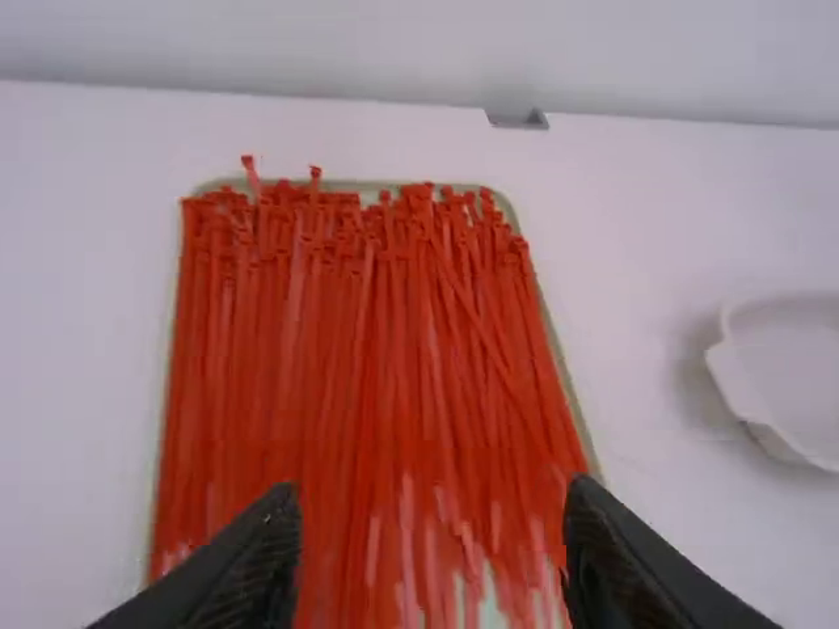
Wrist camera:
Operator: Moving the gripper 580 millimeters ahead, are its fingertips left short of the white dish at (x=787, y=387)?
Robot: no
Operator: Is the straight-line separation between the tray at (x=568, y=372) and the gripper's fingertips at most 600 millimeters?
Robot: yes
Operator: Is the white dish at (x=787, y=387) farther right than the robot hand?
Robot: yes
